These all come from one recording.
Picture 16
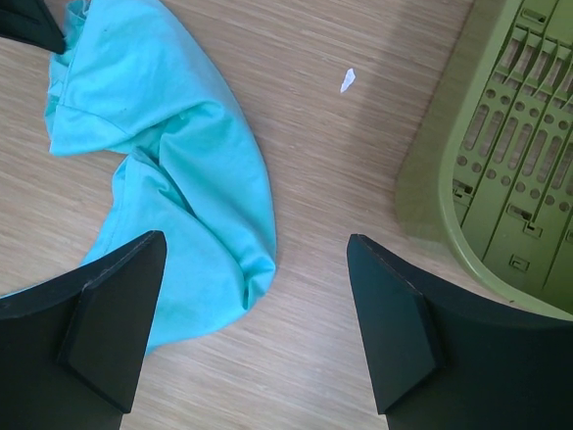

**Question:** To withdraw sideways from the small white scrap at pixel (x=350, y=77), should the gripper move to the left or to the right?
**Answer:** Left.

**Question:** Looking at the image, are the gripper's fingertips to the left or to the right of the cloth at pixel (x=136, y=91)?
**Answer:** Right.

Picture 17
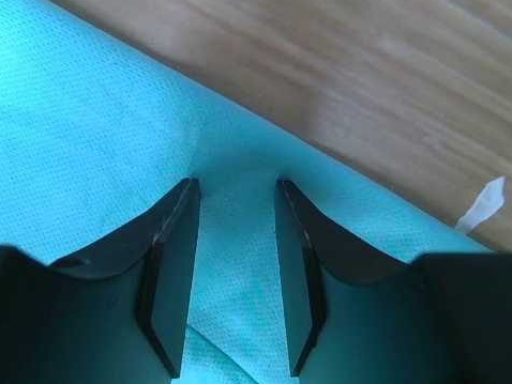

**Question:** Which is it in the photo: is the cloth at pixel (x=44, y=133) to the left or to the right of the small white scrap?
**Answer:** Left.

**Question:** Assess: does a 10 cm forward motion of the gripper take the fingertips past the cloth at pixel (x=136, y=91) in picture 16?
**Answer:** No.

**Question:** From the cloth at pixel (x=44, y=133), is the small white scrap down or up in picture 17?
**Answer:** Down.

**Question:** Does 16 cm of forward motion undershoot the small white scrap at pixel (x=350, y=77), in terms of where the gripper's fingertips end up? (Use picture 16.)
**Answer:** Yes.

